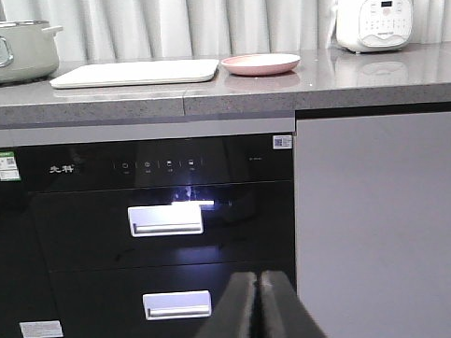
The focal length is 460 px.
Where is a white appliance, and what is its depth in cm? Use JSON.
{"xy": [374, 16], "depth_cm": 128.4}
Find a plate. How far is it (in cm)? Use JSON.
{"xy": [279, 64], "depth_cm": 107.8}
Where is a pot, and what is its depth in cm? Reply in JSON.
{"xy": [1, 51], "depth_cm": 109.0}
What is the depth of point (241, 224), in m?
1.075
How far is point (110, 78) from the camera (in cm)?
110.8
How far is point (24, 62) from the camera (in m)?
1.131
